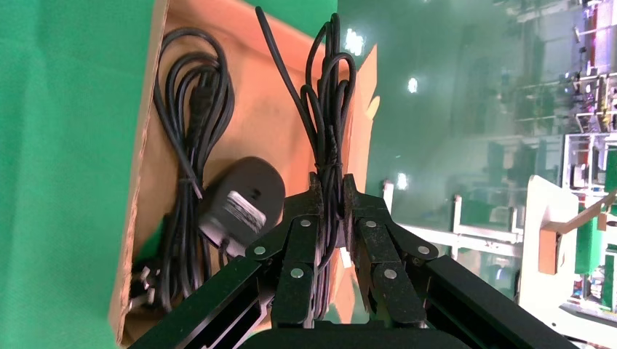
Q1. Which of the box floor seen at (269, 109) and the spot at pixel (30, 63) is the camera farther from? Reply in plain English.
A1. Probably the box floor seen at (269, 109).

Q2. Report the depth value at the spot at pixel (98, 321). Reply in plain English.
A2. Depth: 22.8 cm.

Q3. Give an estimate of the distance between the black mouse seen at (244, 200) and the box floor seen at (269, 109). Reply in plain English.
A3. About 10.3 cm, straight-line.

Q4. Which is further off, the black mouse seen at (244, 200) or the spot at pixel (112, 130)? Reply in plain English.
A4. The black mouse seen at (244, 200) is deeper.

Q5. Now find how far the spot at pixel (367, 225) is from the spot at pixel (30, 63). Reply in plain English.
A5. Estimated: 23.8 cm.

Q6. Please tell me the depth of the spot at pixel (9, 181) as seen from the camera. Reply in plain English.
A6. 19.5 cm from the camera.

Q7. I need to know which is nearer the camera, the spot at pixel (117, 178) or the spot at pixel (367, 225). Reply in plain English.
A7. Pretty sure it's the spot at pixel (367, 225).

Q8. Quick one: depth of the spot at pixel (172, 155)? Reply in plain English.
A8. Roughly 26.7 cm from the viewpoint.

